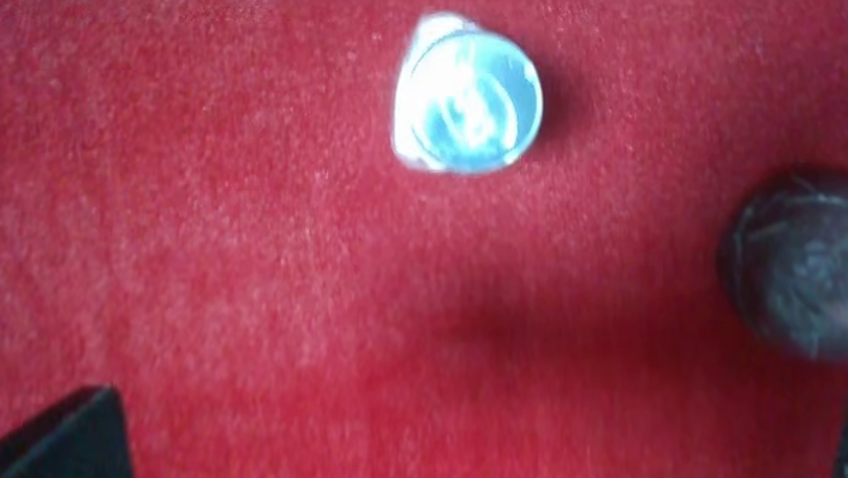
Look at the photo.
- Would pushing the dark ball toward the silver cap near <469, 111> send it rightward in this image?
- no
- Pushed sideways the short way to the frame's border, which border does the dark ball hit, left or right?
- right
